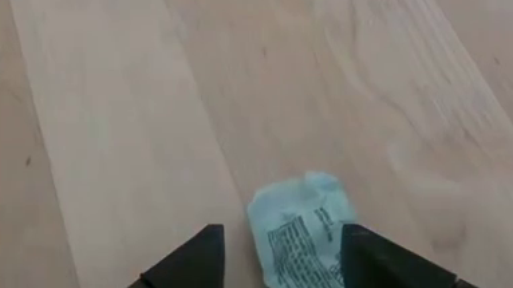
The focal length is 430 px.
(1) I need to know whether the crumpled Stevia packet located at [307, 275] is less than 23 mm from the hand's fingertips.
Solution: Yes.
